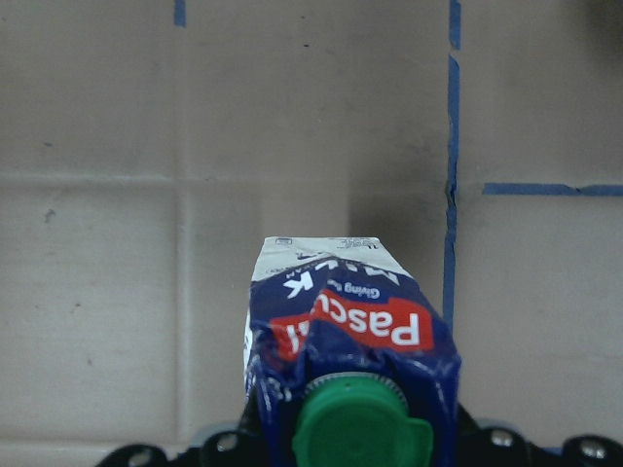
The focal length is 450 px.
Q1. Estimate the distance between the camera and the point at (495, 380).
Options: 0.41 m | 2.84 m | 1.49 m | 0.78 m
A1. 0.41 m

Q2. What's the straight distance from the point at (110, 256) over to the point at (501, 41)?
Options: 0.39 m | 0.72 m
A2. 0.39 m

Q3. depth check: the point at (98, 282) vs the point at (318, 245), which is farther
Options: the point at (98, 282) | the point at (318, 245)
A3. the point at (98, 282)

